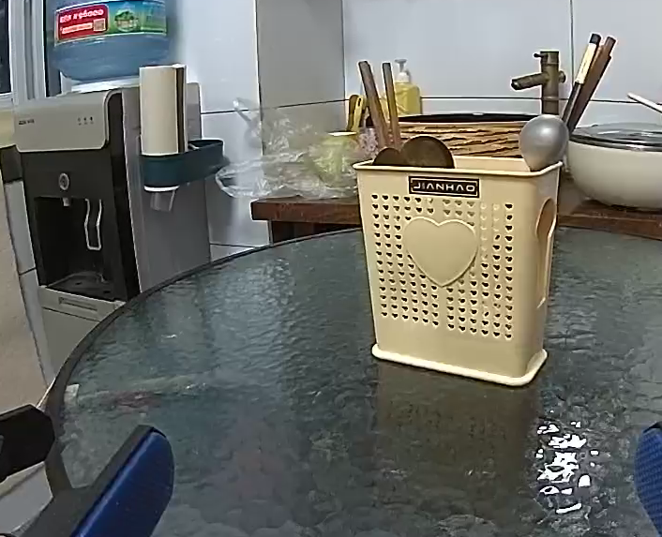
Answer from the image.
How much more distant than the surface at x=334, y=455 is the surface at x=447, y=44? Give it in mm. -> 996 millimetres.
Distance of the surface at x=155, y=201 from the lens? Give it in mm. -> 1081 millimetres.
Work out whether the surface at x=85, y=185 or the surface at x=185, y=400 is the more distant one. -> The surface at x=85, y=185.
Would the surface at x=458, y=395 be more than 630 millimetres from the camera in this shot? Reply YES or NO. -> NO.
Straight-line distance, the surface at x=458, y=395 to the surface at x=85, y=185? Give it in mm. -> 919 millimetres.
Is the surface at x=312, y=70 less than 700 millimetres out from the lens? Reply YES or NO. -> NO.
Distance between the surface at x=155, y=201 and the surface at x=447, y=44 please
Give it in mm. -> 802 millimetres.
